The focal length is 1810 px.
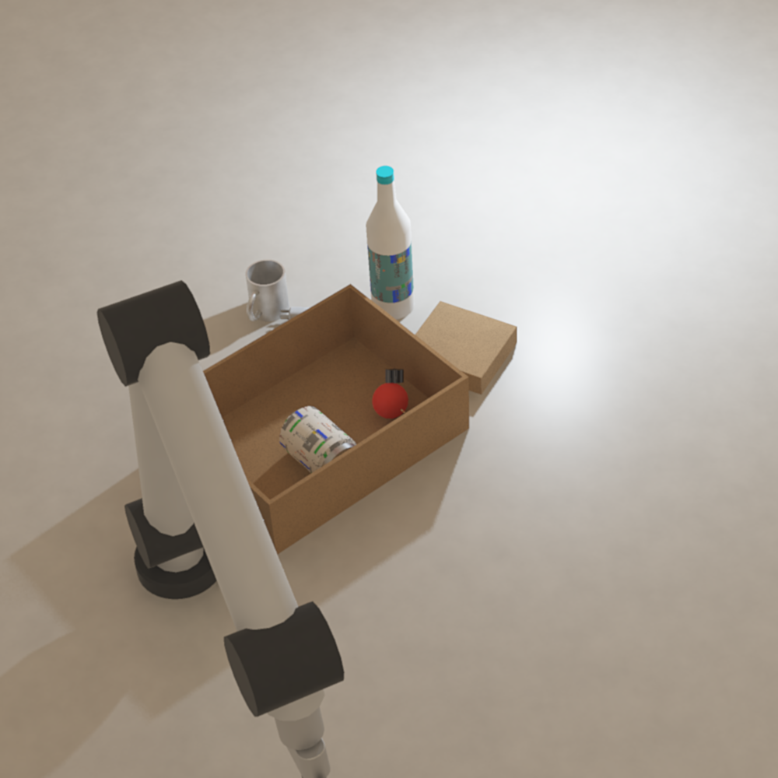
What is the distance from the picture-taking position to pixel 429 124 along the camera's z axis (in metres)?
3.543

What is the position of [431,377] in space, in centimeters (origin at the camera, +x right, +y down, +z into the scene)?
(7.0, -1.9, 297.3)

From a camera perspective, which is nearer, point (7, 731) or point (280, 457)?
point (7, 731)

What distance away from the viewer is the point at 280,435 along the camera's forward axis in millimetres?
2900

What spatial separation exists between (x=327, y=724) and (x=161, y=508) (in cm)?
39.1

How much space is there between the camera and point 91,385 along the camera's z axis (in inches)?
121.28

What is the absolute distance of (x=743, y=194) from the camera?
3.352 metres

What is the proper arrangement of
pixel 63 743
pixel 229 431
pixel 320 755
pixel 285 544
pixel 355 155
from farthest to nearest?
pixel 355 155, pixel 229 431, pixel 285 544, pixel 63 743, pixel 320 755

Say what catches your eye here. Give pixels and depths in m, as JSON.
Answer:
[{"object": "gear", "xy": [394, 376], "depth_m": 2.959}, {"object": "jar", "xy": [313, 438], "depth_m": 2.858}]

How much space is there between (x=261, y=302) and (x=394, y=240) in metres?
0.274

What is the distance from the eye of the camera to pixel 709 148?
345.1cm

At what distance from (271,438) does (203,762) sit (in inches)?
24.40

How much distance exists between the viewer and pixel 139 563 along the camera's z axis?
2758mm

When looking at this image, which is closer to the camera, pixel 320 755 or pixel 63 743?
pixel 320 755

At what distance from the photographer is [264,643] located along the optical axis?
2114mm

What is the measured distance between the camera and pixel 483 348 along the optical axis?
9.981ft

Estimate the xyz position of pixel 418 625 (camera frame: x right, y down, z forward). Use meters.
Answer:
(0.043, 0.353, 2.694)

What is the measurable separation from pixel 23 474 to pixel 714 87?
5.176 feet
